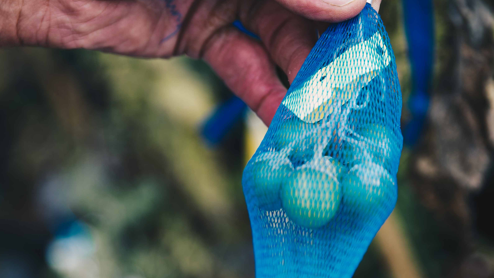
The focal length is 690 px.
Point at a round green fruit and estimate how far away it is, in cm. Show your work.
Location: (310, 197)
Endpoints: (282, 187), (339, 207)
Span in the image = sqrt((339 - 282)**2 + (207 - 187)**2) = 60 px
Actual span ~ 3.0 cm
Distance = focal length * actual span / span in the image = 690 * 3.0 / 60 = 34.5 cm
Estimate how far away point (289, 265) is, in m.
0.359
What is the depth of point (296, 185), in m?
0.347
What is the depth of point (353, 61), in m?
0.382
